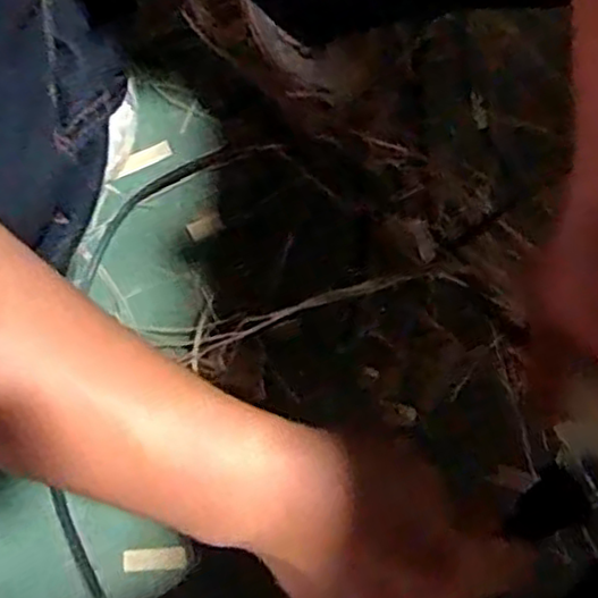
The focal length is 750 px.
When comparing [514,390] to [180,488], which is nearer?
[180,488]

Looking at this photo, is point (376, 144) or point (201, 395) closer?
point (201, 395)

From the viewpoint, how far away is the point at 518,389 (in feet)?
2.233

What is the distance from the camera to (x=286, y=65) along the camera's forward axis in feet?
2.457

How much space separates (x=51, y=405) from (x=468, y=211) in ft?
1.624

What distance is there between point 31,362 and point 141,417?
0.045 metres

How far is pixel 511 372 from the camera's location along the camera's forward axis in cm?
68.1

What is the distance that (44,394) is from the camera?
0.289 metres

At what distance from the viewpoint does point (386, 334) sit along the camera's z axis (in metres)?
0.713

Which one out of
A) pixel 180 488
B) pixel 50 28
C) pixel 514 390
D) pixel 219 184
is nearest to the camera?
pixel 180 488

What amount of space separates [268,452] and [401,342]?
1.368 feet

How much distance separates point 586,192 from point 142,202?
512mm

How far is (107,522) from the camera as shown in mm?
691

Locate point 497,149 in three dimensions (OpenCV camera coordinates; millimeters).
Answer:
(185, -139, 685)

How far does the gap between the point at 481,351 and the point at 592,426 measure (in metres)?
0.333

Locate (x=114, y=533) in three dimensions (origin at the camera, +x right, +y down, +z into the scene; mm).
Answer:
(-163, 210, 690)

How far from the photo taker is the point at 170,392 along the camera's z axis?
0.309 m

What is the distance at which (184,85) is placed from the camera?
0.778m

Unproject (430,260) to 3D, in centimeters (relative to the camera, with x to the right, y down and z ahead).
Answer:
(12.6, -3.7, 71.1)

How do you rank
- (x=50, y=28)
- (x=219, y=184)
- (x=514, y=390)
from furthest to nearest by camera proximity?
1. (x=219, y=184)
2. (x=514, y=390)
3. (x=50, y=28)

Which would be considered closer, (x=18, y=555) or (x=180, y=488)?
(x=180, y=488)

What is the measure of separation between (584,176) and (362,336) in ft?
1.323

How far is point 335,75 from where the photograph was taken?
2.412ft
